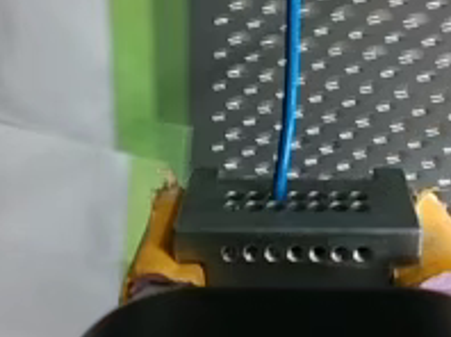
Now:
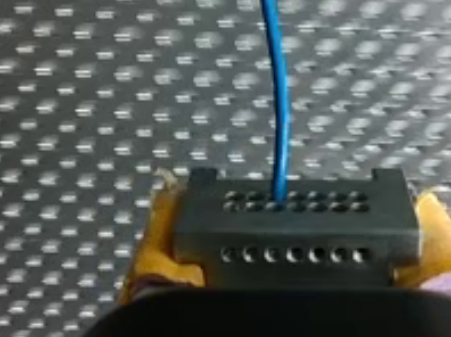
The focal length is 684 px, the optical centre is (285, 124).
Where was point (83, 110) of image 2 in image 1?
out of view
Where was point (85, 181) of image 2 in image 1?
out of view
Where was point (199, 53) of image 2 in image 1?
out of view
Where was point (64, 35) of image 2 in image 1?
out of view
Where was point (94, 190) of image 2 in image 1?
out of view
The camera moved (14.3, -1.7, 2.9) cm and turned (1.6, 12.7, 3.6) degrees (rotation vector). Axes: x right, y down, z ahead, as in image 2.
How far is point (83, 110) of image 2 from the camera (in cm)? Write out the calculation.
Match in image 1: out of view, so can't triangulate
Depth by eye ≈ 35.4 cm
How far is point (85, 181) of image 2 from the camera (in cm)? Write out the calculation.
Match in image 1: out of view, so can't triangulate
Depth by eye ≈ 36.7 cm
